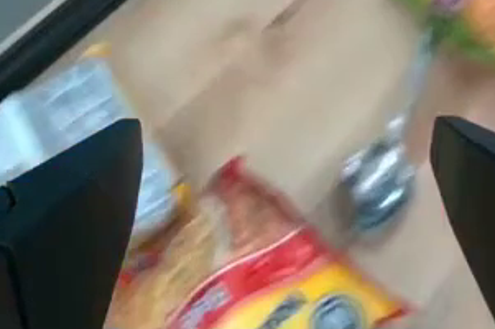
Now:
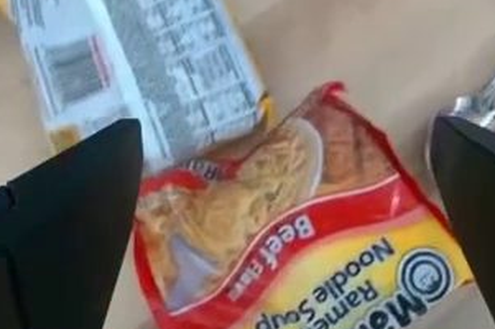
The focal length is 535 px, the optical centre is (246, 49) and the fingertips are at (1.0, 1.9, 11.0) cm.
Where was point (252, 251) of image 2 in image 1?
[171, 328]
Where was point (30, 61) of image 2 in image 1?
out of view
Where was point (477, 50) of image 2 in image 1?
[378, 99]
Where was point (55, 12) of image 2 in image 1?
out of view
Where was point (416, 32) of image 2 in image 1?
[318, 95]
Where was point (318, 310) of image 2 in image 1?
out of view
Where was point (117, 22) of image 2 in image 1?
[41, 144]
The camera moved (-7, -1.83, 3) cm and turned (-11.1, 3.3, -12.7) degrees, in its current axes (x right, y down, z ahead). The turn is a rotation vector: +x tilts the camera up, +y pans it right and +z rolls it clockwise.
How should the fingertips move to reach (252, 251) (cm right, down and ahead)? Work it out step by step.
Same point in image 1: (171, 328)
Lens distortion: small
With the camera's turn undone = (171, 328) rotated by (11.1, -3.3, 12.7) degrees = (101, 186)
Disparity in x = 101 - 252 = -151 px
Pixels from centre = 101 - 246 = -145 px
Depth = (focal length * move right - pixels from centre * move ahead) / disparity = (535 * (-7) - (-145) * 3) / (-151) = (-3745 - (-435)) / (-151) = -3310 / (-151) = 21.9 cm
Right of the camera = (x - centre x) * depth / focal length = (252 - 246) * 21.9 / 535 = 0.2 cm
Down from the camera = (y - centre y) * depth / focal length = (251 - 49) * 21.9 / 535 = 8.3 cm
Offset = (right, down, depth) - fingertips = (0.2, 8.3, 21.9) - (1.0, 1.9, 11.0) = (-0.8, 6.4, 10.9) cm
If I closed now, would that point be between the fingertips? no
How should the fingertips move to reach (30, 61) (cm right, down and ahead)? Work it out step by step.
Same point in image 1: out of view, so can't triangulate
Estimated depth ≈ 25.3 cm
Right of the camera = (x - centre x) * depth / focal length = (30 - 246) * 25.3 / 535 = -10.2 cm
Down from the camera = (y - centre y) * depth / focal length = (61 - 49) * 25.3 / 535 = 0.6 cm
Offset = (right, down, depth) - fingertips = (-10.2, 0.6, 25.3) - (1.0, 1.9, 11.0) = (-11.2, -1.3, 14.3) cm
If I closed now, would that point be between the fingertips? no
